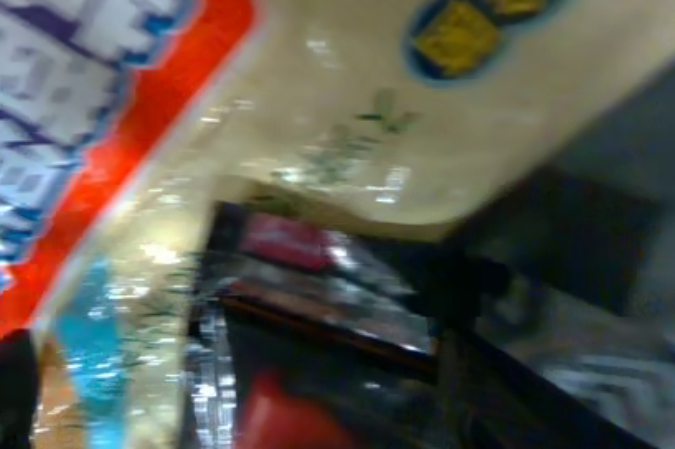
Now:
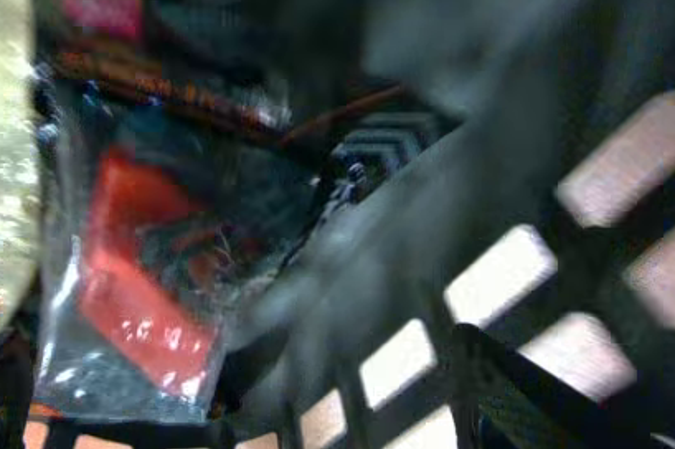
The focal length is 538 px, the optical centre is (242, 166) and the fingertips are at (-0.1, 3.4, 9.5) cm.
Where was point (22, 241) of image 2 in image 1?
[164, 446]
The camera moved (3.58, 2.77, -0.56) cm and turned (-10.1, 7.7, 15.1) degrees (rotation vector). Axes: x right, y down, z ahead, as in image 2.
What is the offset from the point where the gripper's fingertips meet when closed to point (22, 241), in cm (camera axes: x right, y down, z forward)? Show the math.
Same point in image 1: (164, 446)
Lens distortion: small
Corrected for the turn = (164, 446) rotated by (10.1, -7.7, -15.1) degrees = (158, 358)
Shift in x = 158 - 22 = 136 px
Pixels from centre = 158 - 242 = -84 px
Depth = (focal length * move right - pixels from centre * move ahead) / shift = (538 * 3.58 - (-84) * (-0.56)) / 136 = (1926.04 - 47.04) / 136 = 1879 / 136 = 13.8 cm
Right of the camera = (x - centre x) * depth / focal length = (22 - 242) * 13.8 / 538 = -5.6 cm
Down from the camera = (y - centre y) * depth / focal length = (241 - 166) * 13.8 / 538 = 1.9 cm
From the fingertips = (right, down, depth) - fingertips = (-5.6, 1.9, 13.8) - (-0.1, 3.4, 9.5) = (-5.5, -1.5, 4.3) cm
Between the fingers? no
